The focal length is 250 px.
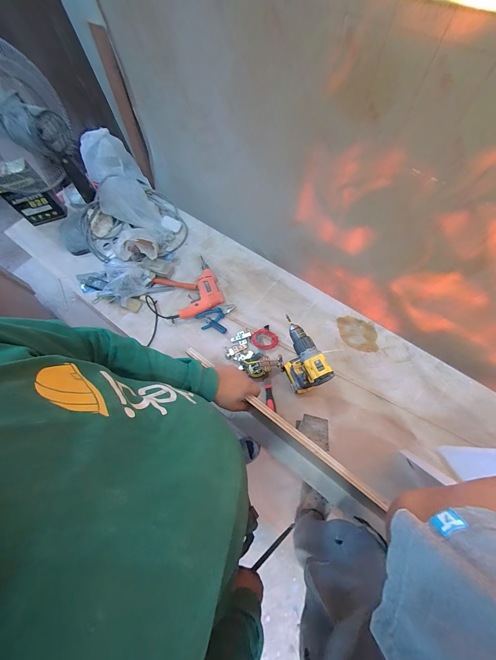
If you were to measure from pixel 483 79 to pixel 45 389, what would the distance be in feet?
2.559

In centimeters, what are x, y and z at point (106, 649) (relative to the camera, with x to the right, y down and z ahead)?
(-7.7, 17.4, 13.6)

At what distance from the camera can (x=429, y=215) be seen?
64.8cm

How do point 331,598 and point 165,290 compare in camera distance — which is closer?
point 331,598

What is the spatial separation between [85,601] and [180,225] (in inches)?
48.39

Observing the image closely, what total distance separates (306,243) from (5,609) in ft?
3.588

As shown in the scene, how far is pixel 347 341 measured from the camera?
2.994 feet

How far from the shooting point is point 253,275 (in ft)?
3.437

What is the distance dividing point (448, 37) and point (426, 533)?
723 mm

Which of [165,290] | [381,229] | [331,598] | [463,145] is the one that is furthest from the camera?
[165,290]

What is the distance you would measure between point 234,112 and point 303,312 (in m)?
0.824

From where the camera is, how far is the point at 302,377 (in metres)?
0.796

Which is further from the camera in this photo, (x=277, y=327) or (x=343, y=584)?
(x=277, y=327)

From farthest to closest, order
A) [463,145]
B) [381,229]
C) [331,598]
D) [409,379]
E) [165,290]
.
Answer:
[165,290] > [409,379] > [381,229] > [463,145] > [331,598]

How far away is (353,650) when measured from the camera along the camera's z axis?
1.081 ft

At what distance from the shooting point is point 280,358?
888mm

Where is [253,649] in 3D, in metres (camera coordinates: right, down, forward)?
(0.009, 0.535, 0.418)

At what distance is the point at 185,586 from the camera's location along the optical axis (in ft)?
0.611

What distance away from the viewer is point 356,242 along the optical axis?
866 millimetres

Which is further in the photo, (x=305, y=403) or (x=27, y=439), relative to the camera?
(x=305, y=403)

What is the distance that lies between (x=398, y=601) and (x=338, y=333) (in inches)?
30.81

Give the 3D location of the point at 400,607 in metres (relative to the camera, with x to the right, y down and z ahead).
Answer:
(0.121, 0.222, 0.200)

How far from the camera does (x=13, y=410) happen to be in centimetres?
17.5
